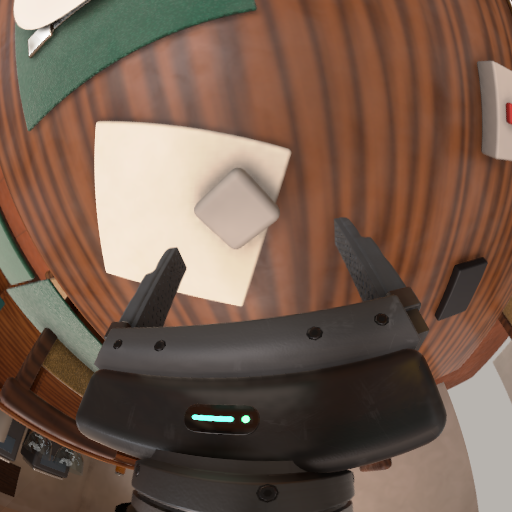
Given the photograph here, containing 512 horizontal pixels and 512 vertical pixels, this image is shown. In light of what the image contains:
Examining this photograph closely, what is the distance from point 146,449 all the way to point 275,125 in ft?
0.712

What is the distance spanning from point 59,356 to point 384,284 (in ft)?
2.347

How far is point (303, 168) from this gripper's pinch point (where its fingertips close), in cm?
9.5

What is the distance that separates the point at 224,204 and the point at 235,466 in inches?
7.03

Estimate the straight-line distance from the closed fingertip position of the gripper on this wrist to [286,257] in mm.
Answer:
103

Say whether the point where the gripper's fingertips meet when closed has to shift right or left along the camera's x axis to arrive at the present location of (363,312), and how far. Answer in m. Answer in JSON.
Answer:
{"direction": "right", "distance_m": 0.033}

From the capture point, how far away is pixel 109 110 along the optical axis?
0.514ft

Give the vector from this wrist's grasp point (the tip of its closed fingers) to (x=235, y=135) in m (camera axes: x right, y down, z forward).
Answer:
(-0.017, -0.096, 0.020)

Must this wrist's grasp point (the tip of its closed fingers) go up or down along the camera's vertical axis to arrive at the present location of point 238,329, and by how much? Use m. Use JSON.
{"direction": "down", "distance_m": 0.031}

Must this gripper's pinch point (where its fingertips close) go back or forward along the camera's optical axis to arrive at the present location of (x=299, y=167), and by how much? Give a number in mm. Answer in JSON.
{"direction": "forward", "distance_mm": 40}

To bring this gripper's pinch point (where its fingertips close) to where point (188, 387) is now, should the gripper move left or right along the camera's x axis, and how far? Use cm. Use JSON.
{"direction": "left", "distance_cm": 1.8}

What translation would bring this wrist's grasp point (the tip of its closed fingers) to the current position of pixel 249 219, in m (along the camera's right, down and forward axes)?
(-0.005, -0.024, 0.039)

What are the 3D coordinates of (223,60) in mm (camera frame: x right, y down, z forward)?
(-28, -167, 139)

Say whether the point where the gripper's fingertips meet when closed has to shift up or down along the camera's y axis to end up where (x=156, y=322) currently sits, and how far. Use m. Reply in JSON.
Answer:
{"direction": "down", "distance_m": 0.045}

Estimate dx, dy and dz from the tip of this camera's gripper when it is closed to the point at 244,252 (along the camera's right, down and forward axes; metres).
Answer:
(-0.011, 0.004, 0.084)

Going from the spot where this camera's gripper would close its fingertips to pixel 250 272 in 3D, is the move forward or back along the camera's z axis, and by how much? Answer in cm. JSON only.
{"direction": "forward", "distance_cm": 9.9}

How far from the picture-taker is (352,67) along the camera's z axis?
0.135 m

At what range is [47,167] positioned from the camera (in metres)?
0.182

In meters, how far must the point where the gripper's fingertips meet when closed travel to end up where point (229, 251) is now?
0.089

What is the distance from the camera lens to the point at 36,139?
6.23 inches
